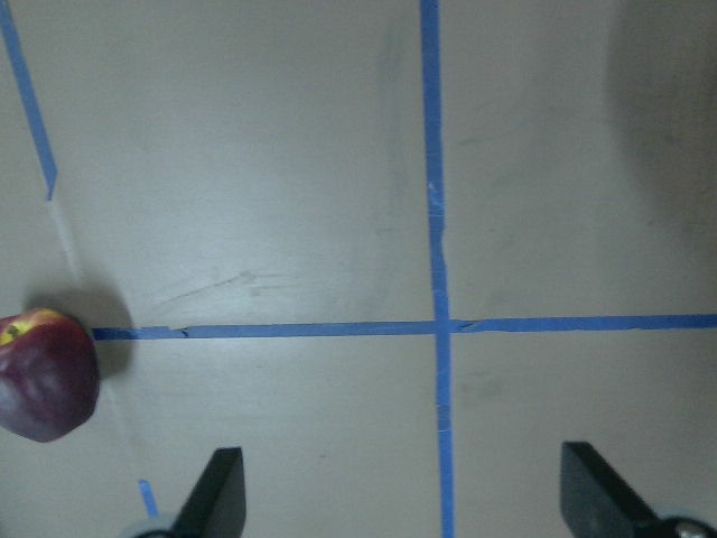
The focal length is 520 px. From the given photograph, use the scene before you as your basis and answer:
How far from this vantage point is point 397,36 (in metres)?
0.279

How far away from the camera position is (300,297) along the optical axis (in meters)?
0.346

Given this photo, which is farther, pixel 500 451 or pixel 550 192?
pixel 500 451

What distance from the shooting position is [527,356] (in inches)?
13.57

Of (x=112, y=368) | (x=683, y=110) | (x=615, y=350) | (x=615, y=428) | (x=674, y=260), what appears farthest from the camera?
(x=112, y=368)

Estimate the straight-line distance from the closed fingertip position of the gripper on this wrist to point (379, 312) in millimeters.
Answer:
186

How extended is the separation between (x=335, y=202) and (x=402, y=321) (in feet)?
0.297

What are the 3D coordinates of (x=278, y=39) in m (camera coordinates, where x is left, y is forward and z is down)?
(0.045, 0.286, -0.126)

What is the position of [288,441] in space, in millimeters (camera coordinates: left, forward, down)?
(55, 393, 130)

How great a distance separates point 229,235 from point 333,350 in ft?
0.341

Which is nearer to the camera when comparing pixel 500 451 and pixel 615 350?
pixel 615 350

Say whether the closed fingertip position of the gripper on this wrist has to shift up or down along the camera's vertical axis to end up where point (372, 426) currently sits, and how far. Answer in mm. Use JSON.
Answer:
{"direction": "down", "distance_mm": 57}

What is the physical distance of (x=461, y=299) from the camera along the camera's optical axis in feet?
1.095

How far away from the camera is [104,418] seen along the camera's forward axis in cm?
40.5

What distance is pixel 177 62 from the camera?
0.972 ft

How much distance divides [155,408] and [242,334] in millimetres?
102

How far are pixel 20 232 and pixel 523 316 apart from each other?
339mm

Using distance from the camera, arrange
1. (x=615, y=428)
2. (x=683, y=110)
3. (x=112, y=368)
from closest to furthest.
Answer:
(x=683, y=110) < (x=615, y=428) < (x=112, y=368)

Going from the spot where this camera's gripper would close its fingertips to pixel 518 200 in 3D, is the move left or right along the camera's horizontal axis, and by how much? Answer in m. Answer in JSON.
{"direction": "right", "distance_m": 0.080}

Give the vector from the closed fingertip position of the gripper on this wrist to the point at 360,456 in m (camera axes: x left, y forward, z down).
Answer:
(0.012, 0.232, 0.083)

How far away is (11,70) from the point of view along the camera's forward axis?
0.309 metres

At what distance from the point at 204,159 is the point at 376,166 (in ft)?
0.345

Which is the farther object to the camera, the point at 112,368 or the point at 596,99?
the point at 112,368

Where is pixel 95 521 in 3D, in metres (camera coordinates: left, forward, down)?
(0.231, 0.451, 0.220)

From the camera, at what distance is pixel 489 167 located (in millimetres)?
300

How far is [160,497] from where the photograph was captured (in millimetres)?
431

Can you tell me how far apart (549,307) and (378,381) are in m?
0.125
